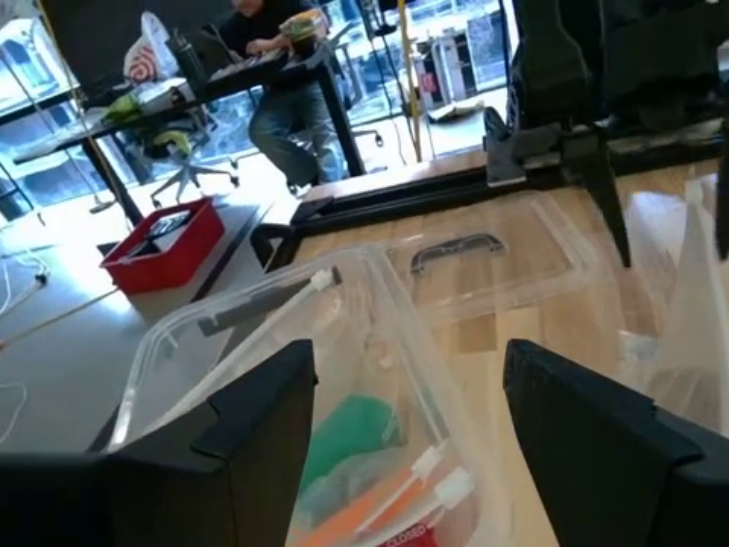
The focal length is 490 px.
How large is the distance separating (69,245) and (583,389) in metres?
4.276

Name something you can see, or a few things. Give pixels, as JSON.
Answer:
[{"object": "open box", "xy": [363, 441]}]

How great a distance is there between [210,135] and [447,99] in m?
1.670

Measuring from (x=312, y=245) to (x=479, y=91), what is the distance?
306.6 cm

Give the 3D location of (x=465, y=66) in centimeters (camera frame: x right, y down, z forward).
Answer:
(67.8, -139.4, 332.3)

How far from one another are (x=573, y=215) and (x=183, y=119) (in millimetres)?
3226

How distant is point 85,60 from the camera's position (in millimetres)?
3278

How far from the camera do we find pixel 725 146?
292 millimetres

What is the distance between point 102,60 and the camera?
3.266 metres

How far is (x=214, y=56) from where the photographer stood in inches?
85.00

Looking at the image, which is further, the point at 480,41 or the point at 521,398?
the point at 480,41

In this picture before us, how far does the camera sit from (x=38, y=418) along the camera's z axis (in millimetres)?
1921

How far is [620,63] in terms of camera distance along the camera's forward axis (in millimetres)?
285

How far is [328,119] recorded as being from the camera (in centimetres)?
252.3

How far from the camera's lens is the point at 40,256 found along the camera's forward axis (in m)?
3.721

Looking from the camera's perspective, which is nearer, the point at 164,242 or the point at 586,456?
the point at 586,456

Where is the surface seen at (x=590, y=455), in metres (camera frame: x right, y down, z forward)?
(0.032, 0.026, 0.070)

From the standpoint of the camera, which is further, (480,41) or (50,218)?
(50,218)
